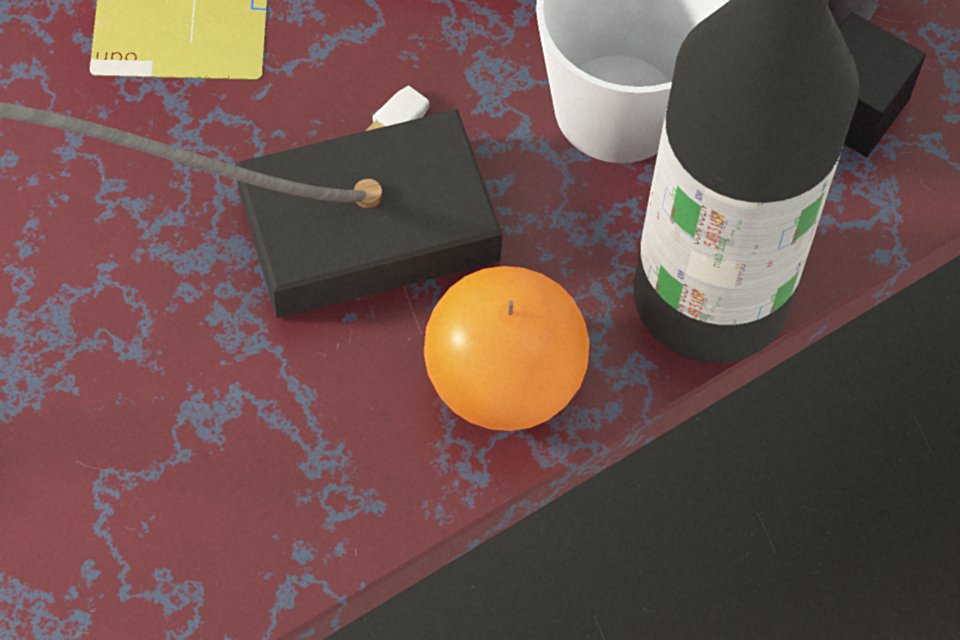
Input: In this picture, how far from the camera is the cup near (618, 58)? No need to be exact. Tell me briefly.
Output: It's roughly 116 centimetres from the lens.
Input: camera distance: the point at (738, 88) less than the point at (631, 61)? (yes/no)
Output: Yes
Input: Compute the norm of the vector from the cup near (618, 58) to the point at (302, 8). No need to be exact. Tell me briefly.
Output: Close to 16 centimetres.
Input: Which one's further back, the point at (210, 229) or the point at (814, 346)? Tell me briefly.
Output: The point at (814, 346).
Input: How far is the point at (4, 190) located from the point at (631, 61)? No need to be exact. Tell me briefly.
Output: Approximately 32 centimetres.
